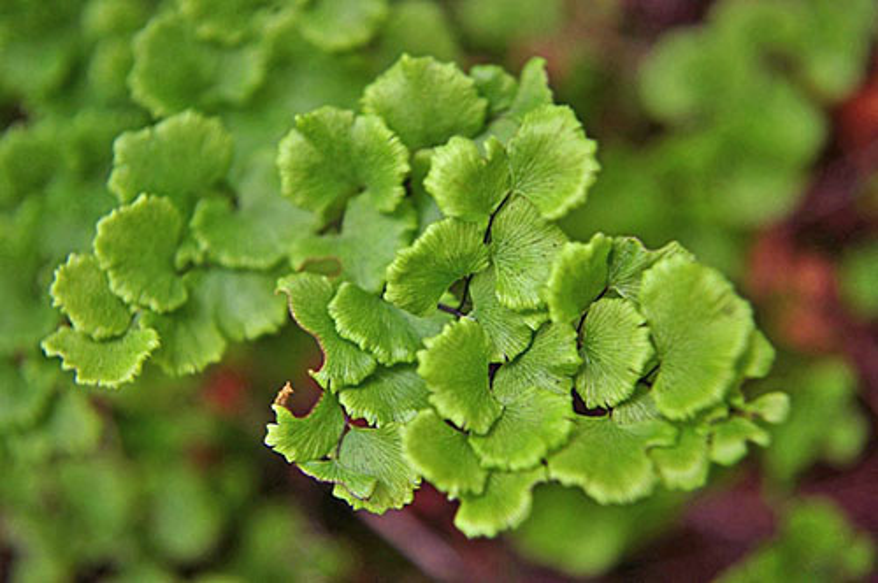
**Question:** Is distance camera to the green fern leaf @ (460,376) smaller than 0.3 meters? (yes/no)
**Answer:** yes

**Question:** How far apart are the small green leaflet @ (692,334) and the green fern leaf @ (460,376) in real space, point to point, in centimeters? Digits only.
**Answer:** 2.3

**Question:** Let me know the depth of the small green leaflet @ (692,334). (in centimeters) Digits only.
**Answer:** 12.7

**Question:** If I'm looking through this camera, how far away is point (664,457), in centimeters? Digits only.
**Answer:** 12.8

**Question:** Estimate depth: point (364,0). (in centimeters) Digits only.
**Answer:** 16.9

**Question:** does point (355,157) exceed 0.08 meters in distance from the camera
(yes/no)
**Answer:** yes

